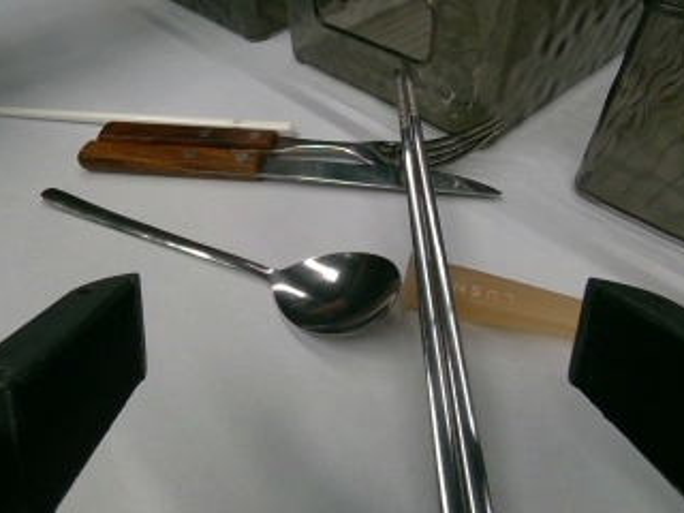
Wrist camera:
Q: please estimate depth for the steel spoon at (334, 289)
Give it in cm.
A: roughly 15.4 centimetres
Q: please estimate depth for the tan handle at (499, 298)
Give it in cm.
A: roughly 15.7 centimetres
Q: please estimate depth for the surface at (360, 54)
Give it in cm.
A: roughly 24.8 centimetres
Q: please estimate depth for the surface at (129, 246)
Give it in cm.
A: roughly 19.6 centimetres
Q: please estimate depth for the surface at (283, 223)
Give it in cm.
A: roughly 20.1 centimetres
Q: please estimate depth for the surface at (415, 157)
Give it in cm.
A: roughly 18.3 centimetres
